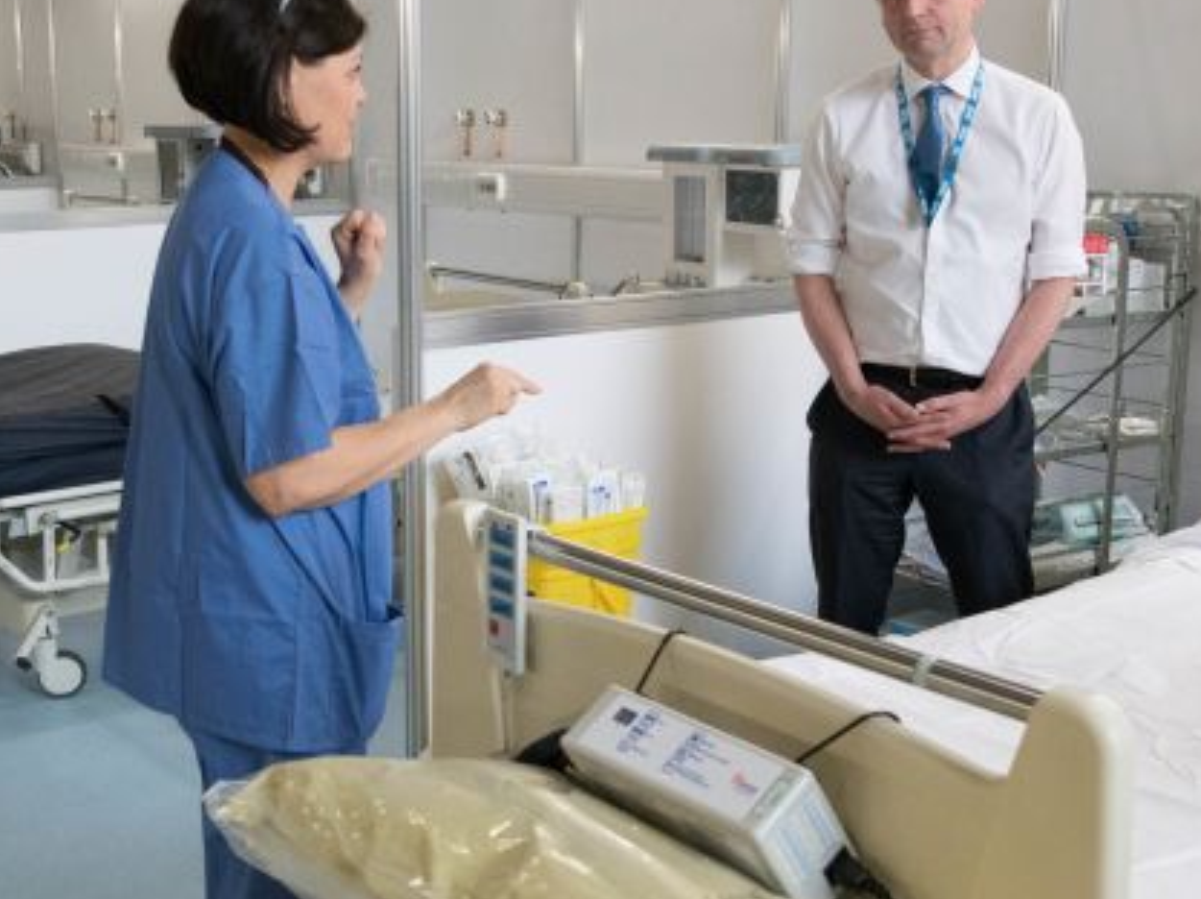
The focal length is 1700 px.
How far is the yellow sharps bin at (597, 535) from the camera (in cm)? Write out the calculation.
Edges: (530, 593), (647, 508)
True size ≈ 29.2 cm
Size in pixels = √((647 − 530)² + (593 − 508)²) = 145 px
Depth = focal length × true size ÷ size in pixels = 1700 × 29.2 ÷ 145 = 342.3 cm
